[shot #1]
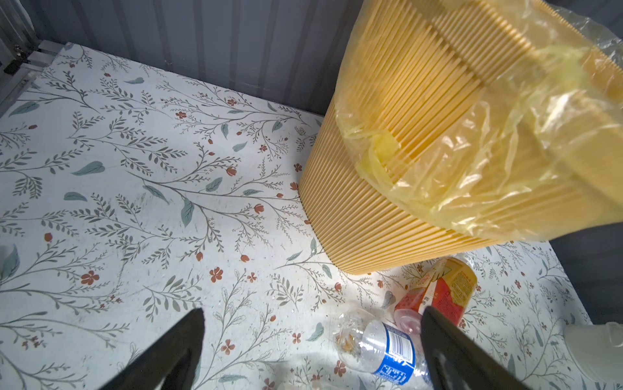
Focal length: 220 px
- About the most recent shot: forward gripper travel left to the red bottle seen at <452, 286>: 17.0cm.
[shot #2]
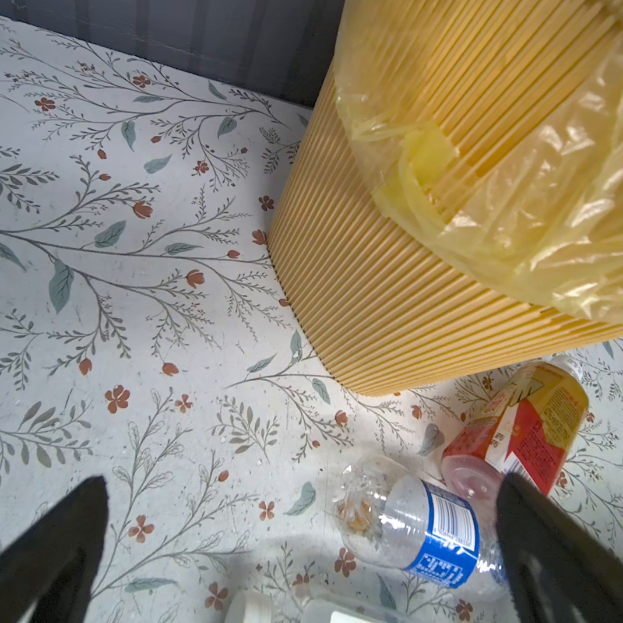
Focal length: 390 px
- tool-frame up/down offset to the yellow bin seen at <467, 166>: Up 5.3cm.
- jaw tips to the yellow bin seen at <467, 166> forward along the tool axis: 9.7cm.
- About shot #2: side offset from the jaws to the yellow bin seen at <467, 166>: Right 6.9cm.
